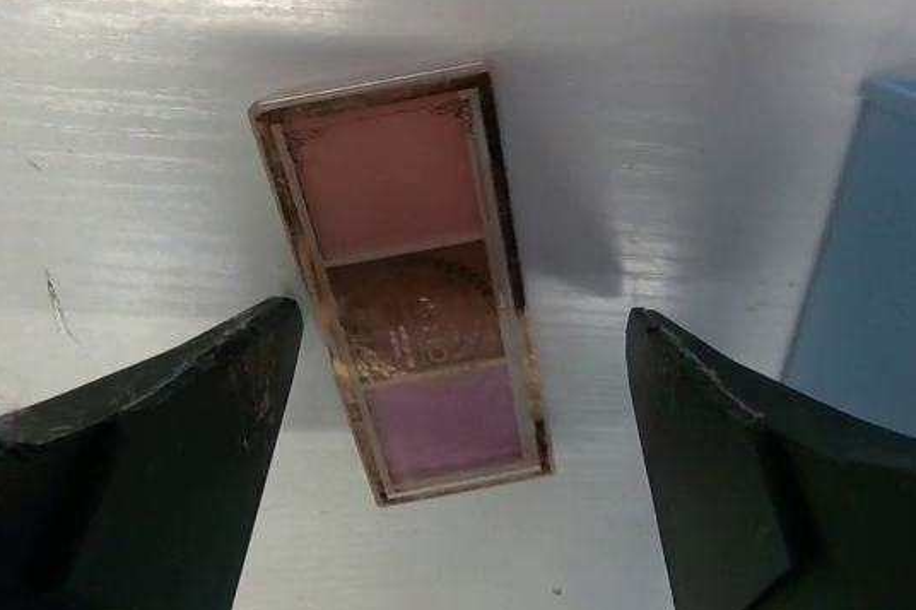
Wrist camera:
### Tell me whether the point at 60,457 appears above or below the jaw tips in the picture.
below

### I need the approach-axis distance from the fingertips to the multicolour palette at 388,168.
0.6 in

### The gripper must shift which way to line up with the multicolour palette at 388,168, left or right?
left

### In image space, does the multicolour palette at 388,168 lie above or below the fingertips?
above

